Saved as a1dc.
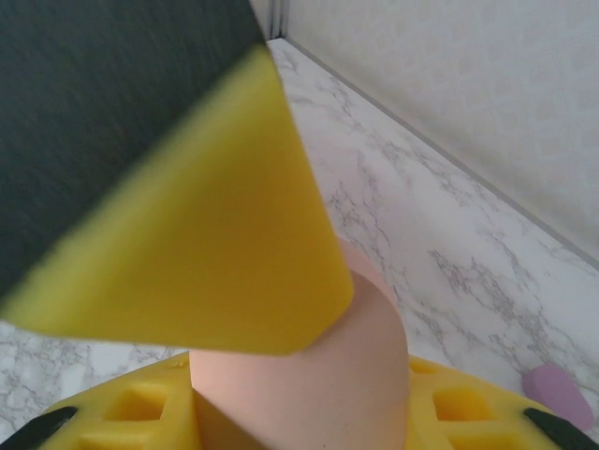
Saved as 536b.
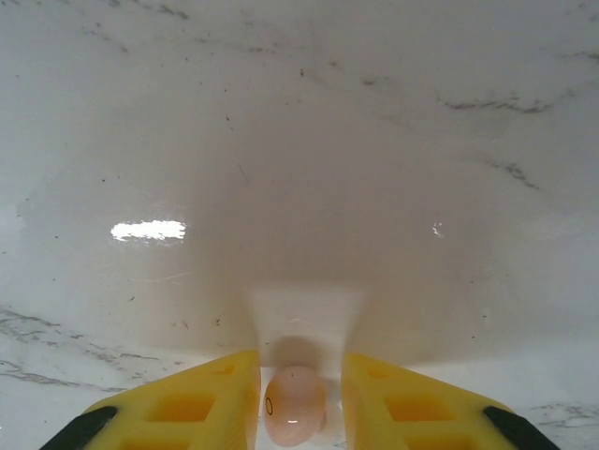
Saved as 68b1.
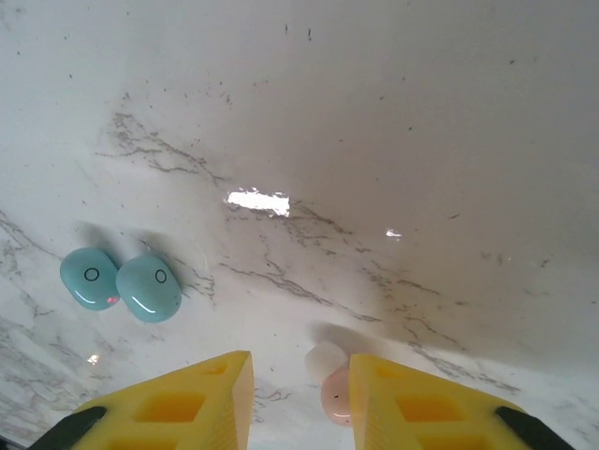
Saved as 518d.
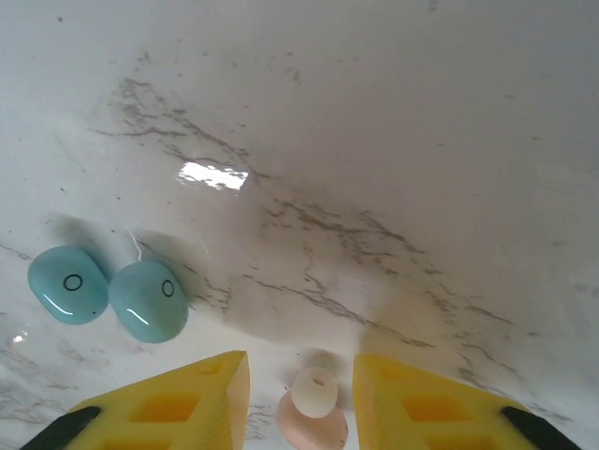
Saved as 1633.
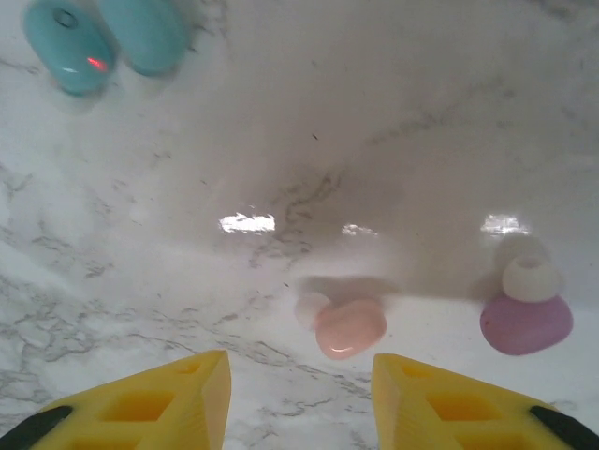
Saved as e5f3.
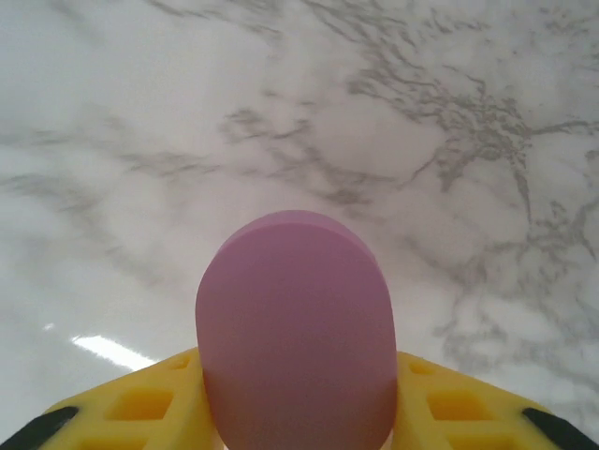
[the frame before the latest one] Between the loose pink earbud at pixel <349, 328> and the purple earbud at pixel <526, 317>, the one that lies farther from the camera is the loose pink earbud.
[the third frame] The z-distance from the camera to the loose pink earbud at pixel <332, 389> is 10.2 cm.
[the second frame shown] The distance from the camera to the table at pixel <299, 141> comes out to 6.4 cm.
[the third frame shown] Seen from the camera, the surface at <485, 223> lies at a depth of 7.5 cm.
